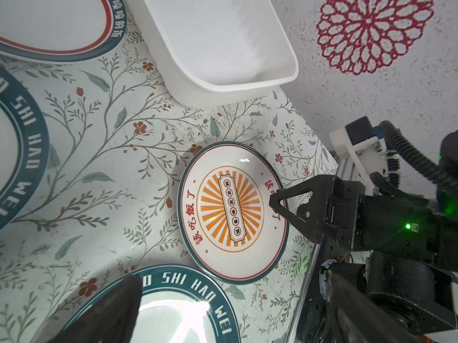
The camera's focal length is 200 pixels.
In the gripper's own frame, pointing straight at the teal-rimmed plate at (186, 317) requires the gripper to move down.
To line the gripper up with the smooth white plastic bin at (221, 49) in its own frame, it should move 1.0 inches to the left and 4.5 inches up.
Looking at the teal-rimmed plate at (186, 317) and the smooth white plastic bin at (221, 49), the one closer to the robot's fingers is the teal-rimmed plate.
